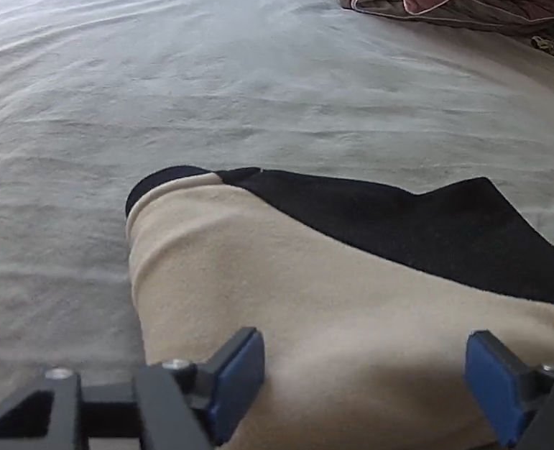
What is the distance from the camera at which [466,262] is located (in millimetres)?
220

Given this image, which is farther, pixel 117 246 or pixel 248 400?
pixel 117 246

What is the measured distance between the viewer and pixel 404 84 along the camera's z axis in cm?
54.2

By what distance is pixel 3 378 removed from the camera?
0.186 meters

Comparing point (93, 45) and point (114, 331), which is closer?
point (114, 331)

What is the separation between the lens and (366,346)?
0.150 metres

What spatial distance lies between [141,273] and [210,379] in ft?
0.337

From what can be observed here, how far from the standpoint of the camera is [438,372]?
142 millimetres

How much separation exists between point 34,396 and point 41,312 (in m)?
0.145

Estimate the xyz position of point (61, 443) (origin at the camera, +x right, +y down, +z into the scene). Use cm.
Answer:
(-3.4, 3.3, 7.4)

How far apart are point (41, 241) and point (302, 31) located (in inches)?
19.99

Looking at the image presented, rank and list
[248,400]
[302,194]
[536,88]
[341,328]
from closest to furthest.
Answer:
1. [248,400]
2. [341,328]
3. [302,194]
4. [536,88]

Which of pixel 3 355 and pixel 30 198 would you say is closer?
pixel 3 355

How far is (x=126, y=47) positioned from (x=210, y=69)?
0.113 metres

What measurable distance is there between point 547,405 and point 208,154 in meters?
0.313

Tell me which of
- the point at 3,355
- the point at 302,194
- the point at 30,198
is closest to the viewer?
the point at 3,355

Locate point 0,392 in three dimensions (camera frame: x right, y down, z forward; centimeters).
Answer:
(-10.8, 6.3, 18.0)

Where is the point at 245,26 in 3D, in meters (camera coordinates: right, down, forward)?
(-0.047, -0.259, 0.673)

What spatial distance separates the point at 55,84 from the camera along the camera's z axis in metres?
0.437

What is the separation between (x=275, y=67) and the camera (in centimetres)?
53.7

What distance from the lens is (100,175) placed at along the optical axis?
327 millimetres

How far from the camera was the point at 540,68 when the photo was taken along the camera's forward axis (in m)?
0.707

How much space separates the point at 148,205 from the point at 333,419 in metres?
0.140
